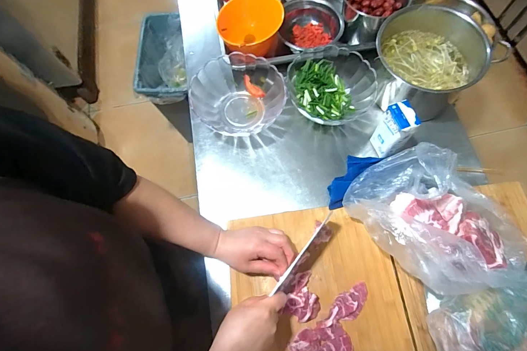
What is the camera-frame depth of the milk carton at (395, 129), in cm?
55.3
